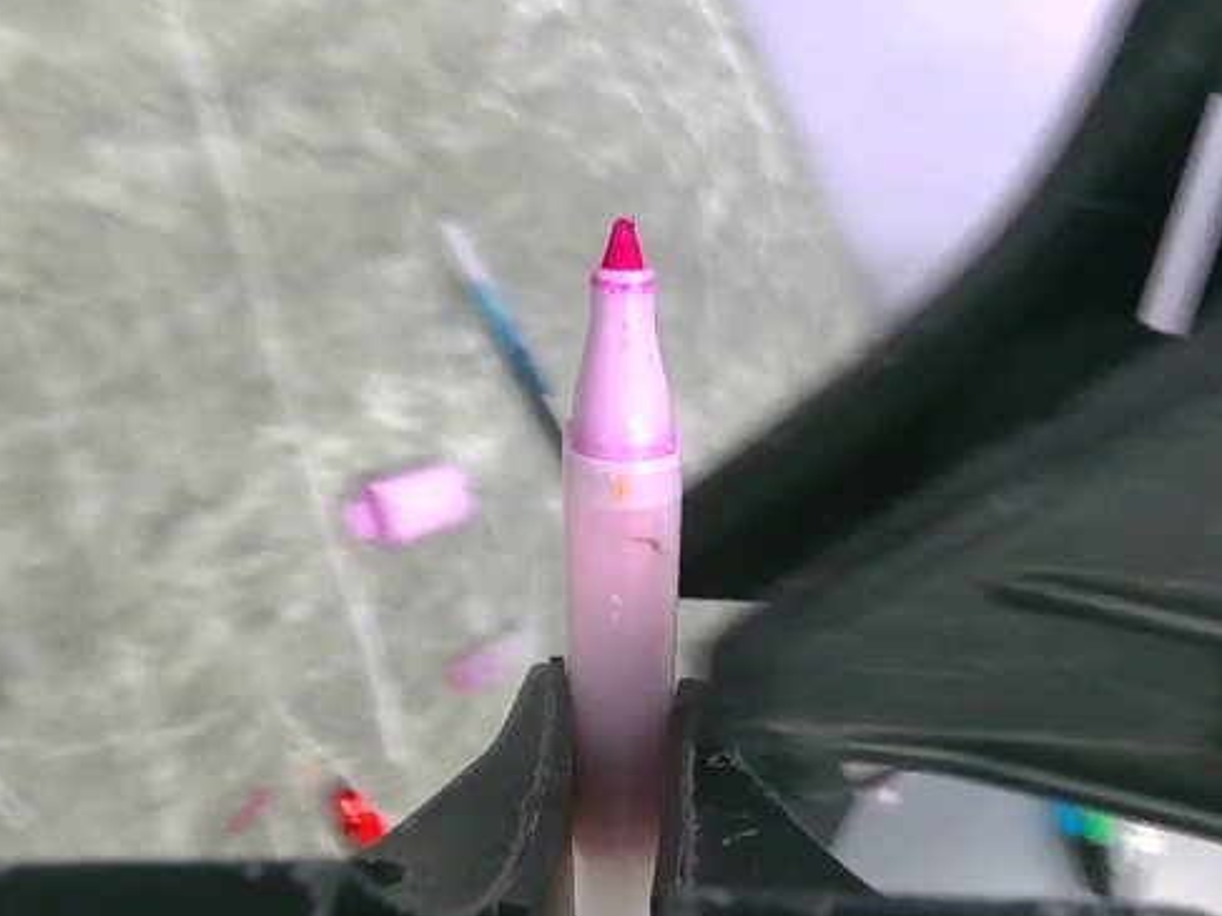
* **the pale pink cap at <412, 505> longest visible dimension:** 1.8 inches.
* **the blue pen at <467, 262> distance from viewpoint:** 16.4 inches.
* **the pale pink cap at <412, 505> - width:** 0.9 inches.
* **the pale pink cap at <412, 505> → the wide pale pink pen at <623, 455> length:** 10.3 inches.
